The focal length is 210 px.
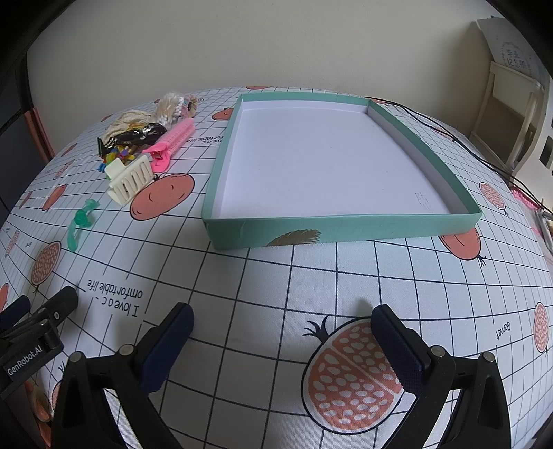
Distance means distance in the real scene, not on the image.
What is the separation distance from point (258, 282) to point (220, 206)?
0.070 metres

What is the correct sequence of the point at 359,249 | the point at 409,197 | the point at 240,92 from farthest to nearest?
the point at 240,92, the point at 409,197, the point at 359,249

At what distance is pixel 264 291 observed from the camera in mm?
124

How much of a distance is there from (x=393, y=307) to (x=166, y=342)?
127 millimetres

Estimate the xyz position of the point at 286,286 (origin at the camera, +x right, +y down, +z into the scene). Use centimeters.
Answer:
(0.4, 2.6, 12.6)

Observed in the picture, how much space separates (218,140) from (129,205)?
137 millimetres

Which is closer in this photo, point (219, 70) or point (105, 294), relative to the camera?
point (105, 294)

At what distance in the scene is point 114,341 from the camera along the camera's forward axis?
0.320 feet

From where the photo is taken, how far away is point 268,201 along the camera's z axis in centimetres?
16.8

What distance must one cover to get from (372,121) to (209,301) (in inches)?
13.93

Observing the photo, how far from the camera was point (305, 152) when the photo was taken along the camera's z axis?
214 mm

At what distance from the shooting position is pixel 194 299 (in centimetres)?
12.0

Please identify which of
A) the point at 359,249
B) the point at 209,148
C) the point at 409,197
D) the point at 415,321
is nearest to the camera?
the point at 415,321

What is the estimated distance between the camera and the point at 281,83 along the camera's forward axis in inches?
18.11

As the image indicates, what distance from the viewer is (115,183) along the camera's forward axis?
15.6 centimetres

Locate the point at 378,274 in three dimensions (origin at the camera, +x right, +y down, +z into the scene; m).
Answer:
(0.065, 0.020, 0.130)

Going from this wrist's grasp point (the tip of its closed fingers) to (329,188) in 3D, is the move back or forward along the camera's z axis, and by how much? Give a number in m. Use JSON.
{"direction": "forward", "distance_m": 0.048}

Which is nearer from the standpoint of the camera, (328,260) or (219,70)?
(328,260)

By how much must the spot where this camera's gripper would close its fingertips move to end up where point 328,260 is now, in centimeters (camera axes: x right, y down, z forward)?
(3.0, -2.5, 0.8)

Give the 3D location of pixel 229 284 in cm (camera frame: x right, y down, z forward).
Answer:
(-3.1, 2.5, 12.7)

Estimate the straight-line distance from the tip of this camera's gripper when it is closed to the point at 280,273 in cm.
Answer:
1.8

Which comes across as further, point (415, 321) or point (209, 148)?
point (209, 148)

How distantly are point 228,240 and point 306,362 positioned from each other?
0.086 m

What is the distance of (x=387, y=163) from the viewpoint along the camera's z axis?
20.8 cm

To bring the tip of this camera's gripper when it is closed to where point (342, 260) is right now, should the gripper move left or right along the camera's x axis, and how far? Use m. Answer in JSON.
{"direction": "right", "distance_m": 0.040}

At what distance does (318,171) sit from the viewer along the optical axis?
7.56 inches

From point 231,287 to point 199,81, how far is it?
623mm
